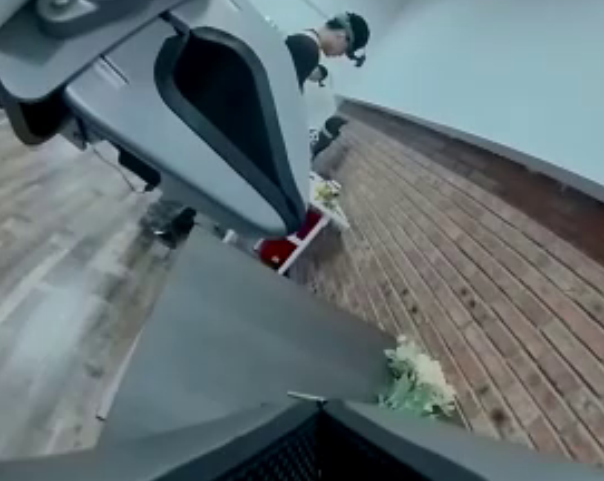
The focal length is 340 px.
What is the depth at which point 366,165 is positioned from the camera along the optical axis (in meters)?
2.294

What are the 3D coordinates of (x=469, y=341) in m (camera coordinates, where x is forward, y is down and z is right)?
(0.905, 0.302, 0.490)

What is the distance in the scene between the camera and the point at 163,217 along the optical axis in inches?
73.65

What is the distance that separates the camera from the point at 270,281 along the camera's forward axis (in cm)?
74.9

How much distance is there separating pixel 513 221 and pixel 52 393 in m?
1.577

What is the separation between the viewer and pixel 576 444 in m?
0.516

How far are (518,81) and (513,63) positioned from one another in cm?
16.1

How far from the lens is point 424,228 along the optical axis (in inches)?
54.54

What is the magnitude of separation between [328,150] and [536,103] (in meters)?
2.486

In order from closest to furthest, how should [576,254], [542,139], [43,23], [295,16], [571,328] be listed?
[43,23] < [571,328] < [576,254] < [542,139] < [295,16]

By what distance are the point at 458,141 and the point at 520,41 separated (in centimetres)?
55.8

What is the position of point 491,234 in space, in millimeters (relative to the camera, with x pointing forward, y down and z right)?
(1043, -19, 641)

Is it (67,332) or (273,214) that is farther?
(67,332)

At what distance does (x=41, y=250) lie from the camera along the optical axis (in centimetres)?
126.1

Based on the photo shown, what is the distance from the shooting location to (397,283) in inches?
52.55

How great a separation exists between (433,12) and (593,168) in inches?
104.46

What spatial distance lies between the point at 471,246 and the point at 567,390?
599mm

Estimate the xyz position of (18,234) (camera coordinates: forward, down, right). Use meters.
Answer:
(1.230, -0.023, -1.213)

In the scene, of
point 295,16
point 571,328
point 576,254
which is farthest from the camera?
point 295,16

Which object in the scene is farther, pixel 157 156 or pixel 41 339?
pixel 41 339

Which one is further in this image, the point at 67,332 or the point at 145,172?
the point at 67,332

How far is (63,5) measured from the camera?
0.088m

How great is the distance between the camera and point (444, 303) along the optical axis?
3.501ft
